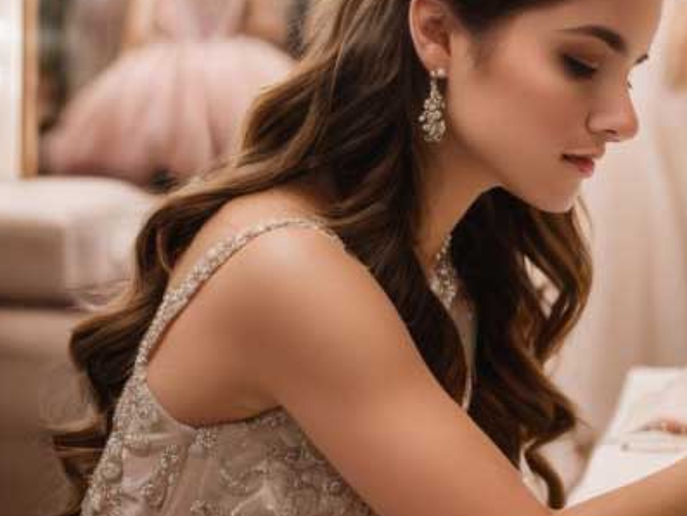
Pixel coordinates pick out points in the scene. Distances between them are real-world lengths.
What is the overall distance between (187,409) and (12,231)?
1433 mm

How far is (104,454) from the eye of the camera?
144cm

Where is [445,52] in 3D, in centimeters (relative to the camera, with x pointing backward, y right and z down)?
(-135, 10, -20)

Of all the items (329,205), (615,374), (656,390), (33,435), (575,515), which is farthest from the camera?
(615,374)

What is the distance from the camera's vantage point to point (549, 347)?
1692 mm

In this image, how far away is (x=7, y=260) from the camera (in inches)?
105

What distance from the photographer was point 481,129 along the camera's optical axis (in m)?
1.34

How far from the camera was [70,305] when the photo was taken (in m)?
2.79

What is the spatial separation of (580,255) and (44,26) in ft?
7.50

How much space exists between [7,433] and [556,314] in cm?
136

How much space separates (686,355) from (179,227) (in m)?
2.80

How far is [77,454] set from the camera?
160 centimetres

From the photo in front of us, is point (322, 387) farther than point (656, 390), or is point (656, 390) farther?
point (656, 390)

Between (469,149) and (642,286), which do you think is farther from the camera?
(642,286)

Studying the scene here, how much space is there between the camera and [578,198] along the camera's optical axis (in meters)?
1.62

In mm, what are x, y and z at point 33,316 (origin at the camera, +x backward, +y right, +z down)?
(-2728, -583, 108)

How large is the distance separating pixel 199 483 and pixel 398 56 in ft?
1.49

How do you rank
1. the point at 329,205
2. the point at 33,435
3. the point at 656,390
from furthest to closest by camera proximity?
the point at 33,435, the point at 656,390, the point at 329,205

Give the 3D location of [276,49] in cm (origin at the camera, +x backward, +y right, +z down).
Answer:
(-392, -19, -58)

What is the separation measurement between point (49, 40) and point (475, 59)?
8.30 feet

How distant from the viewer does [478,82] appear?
132 cm

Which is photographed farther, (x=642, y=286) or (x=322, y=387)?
(x=642, y=286)

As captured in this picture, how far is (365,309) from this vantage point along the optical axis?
1.20 m
